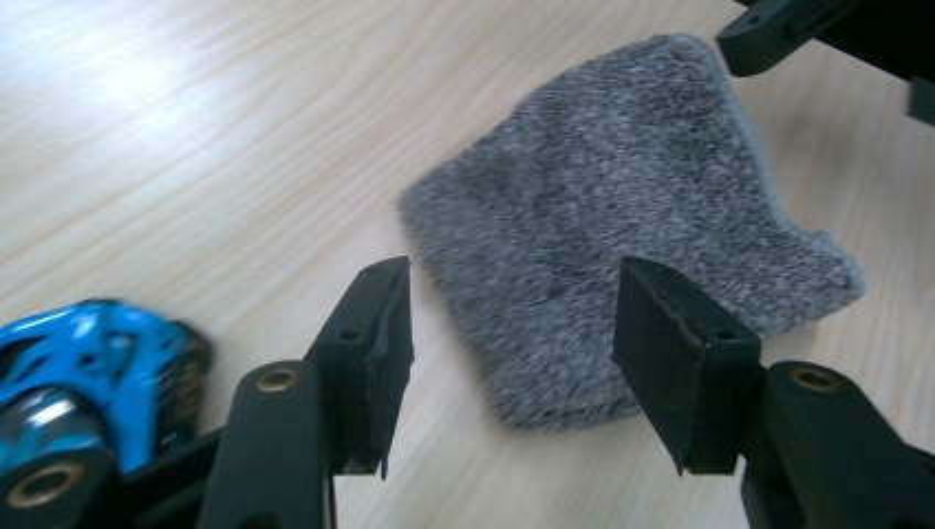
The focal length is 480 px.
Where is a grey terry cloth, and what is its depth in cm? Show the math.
Position in the image: (618, 170)
Opposite edges: (453, 315), (761, 161)
Size in the image = √((761 − 453)² + (315 − 161)²) = 344 px
True size ≈ 12.5 cm
Distance = focal length × true size ÷ size in the image = 480 × 12.5 ÷ 344 = 17.4 cm
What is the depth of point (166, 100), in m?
0.223
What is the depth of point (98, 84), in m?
0.222
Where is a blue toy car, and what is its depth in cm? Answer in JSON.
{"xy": [104, 366], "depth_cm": 14.0}
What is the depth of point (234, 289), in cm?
18.0
